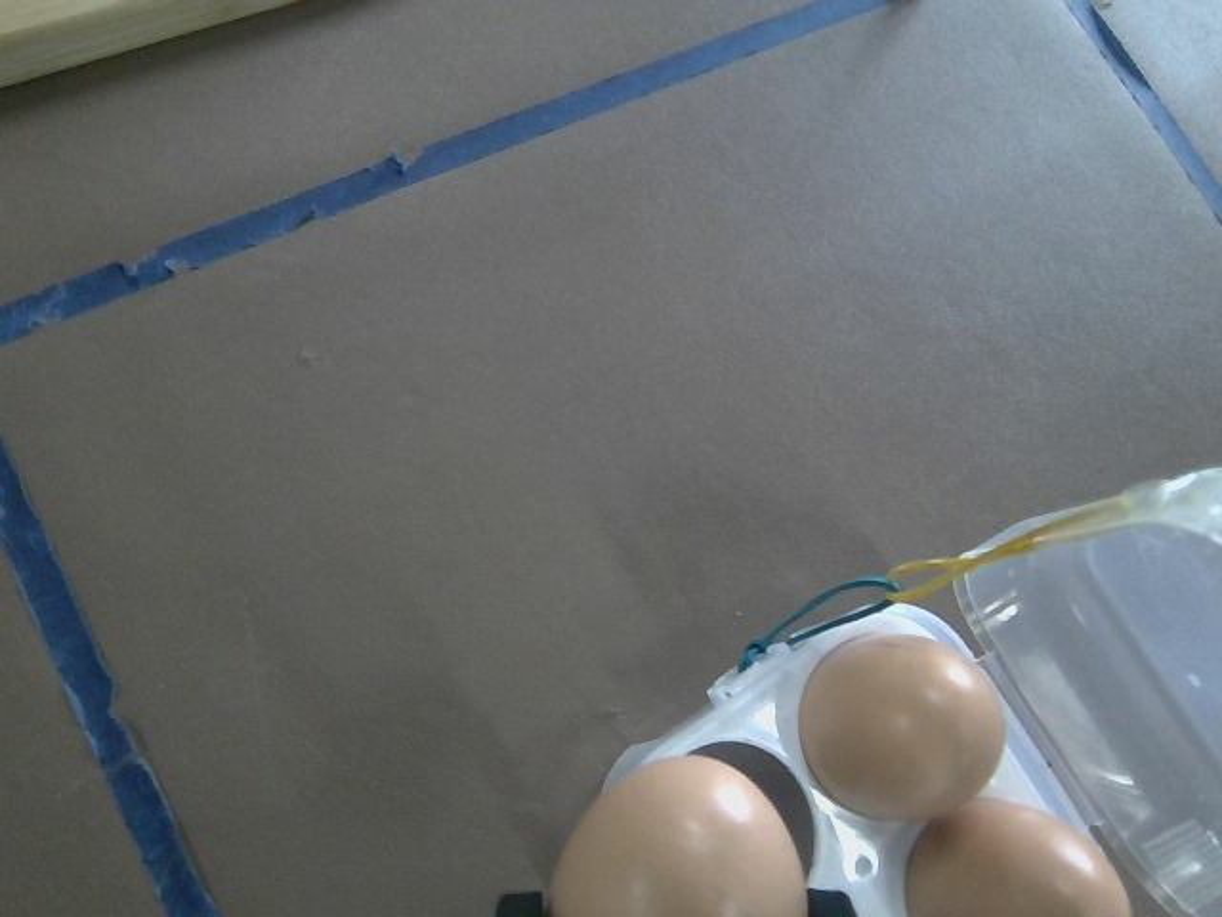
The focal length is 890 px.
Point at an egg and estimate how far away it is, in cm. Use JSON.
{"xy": [684, 839], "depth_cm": 14.8}
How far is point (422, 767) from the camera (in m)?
0.224
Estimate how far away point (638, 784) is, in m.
0.158
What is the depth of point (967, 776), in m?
0.197
